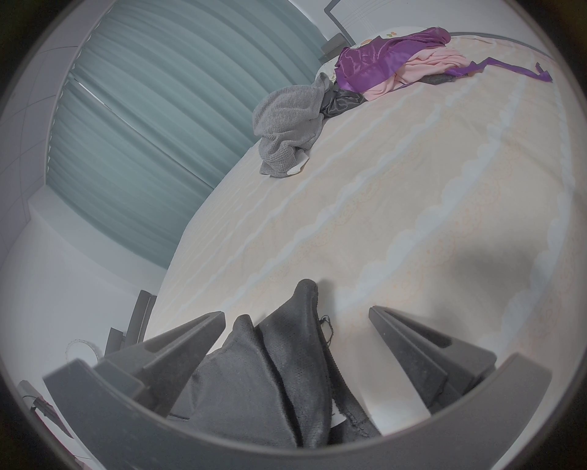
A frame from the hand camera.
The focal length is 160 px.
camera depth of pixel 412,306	2.7 inches
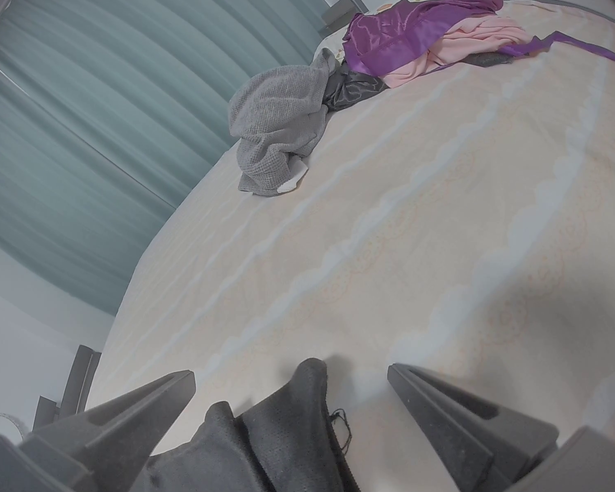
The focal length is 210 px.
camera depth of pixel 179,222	27.3 inches
